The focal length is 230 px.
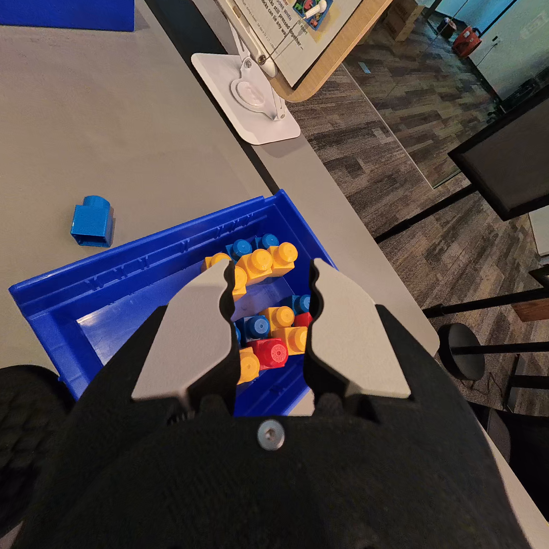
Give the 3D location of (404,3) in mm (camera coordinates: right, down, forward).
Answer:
(1780, -3711, 3155)

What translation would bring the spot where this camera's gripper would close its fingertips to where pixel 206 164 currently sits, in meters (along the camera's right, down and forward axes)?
(-0.115, -0.182, 0.251)

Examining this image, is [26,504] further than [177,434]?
Yes

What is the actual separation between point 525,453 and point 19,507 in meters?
1.036

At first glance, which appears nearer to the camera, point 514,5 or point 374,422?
point 374,422

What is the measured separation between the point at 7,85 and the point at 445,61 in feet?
20.766

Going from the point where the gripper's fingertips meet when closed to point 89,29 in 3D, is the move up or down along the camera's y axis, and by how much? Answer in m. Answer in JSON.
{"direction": "up", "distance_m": 0.399}

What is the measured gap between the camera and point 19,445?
199mm

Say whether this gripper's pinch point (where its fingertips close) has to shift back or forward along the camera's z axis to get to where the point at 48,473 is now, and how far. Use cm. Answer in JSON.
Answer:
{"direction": "back", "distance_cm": 9.8}

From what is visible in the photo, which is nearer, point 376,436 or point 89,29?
point 376,436

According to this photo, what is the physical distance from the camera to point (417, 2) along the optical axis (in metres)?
3.086

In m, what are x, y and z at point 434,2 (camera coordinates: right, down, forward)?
(3.021, -5.142, 4.349)

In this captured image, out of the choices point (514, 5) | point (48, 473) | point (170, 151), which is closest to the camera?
point (48, 473)

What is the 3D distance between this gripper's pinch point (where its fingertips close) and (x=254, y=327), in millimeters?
150

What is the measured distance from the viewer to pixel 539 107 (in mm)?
475

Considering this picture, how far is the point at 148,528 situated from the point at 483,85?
7464mm

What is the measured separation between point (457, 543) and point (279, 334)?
0.248 meters

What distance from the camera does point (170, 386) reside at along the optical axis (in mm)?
64

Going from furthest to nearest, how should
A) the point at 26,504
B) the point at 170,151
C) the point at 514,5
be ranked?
the point at 514,5 > the point at 170,151 > the point at 26,504

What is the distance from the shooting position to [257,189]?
424 millimetres

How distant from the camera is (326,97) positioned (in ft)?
6.675

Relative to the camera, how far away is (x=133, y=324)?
276 mm

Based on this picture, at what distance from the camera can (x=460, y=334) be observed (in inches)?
62.53

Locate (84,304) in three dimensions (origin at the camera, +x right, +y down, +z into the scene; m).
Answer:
(-0.197, 0.032, 0.240)

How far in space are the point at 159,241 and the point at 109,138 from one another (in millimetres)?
237

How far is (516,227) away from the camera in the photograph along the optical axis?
2932mm

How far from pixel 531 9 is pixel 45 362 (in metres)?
7.332
